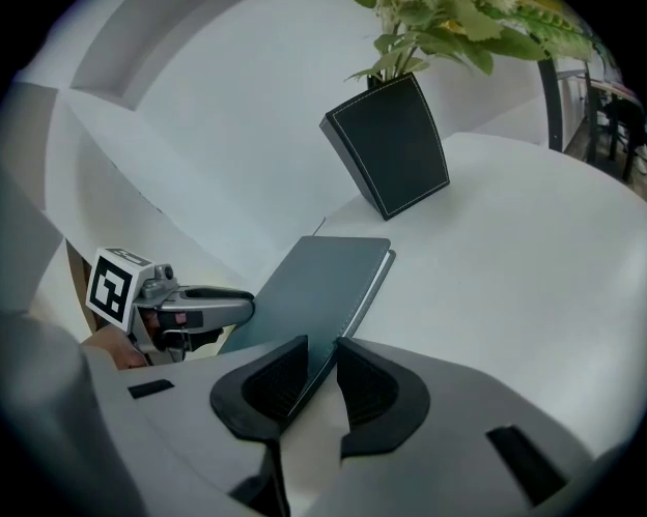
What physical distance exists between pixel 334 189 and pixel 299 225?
0.145 m

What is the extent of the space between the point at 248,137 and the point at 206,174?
5.69 inches

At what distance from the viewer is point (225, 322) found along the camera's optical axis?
146 millimetres

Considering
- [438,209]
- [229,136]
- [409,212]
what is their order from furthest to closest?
1. [229,136]
2. [409,212]
3. [438,209]

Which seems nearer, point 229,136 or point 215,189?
point 229,136

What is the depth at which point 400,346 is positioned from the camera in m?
0.098

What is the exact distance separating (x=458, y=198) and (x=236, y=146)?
1.472 ft

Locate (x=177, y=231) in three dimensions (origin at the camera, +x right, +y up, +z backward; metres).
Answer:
(-0.279, 0.053, -0.231)

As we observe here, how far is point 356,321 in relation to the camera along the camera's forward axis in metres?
0.123

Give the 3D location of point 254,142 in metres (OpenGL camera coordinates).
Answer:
(-0.165, 0.281, -0.307)

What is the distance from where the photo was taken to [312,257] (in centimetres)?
18.0

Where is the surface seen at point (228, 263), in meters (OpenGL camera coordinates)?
(-0.205, -0.011, -0.305)

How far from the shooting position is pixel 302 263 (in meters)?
0.184

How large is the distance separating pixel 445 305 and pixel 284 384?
0.122m

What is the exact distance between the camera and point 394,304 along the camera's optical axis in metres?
0.121

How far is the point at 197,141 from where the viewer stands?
26.8cm

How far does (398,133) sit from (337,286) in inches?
6.42

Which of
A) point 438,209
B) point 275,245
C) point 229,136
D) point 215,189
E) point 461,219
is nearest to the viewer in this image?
point 461,219

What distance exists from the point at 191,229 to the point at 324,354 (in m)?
0.331

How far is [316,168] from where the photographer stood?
0.368 meters

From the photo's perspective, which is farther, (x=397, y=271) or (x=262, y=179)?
(x=262, y=179)

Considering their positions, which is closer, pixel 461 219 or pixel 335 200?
pixel 461 219

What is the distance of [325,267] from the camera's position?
0.518 ft
